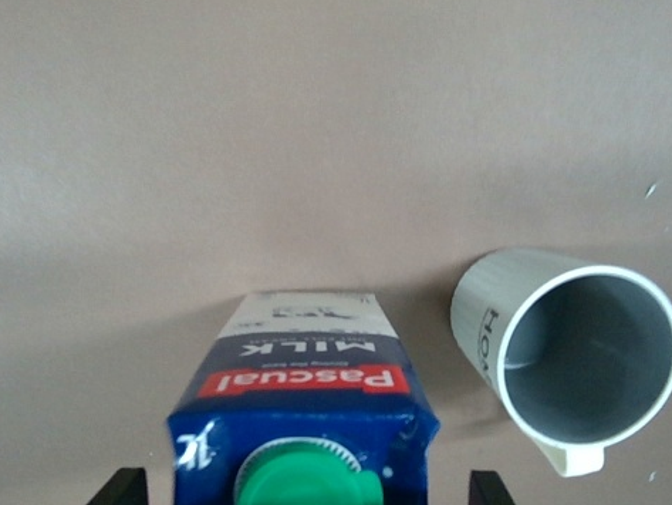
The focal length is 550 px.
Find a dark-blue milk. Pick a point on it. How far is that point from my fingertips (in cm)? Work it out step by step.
Where the fingertips would meet: at (308, 503), depth ≈ 16.4 cm
Dark-blue milk: at (297, 403), depth ≈ 14.3 cm
Forward = object depth - fingertip depth = 14.3 - 16.4 = -2.1 cm
Right of the fingertips ≈ -0.1 cm
Down from the fingertips ≈ -3.4 cm
Distance = √(forward² + right² + down²) = √((-2.1)² + (-0.1)² + (-3.4)²) = 4.0 cm
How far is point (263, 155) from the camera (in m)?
0.305
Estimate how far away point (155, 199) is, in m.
0.307
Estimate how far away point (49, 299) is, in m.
0.315
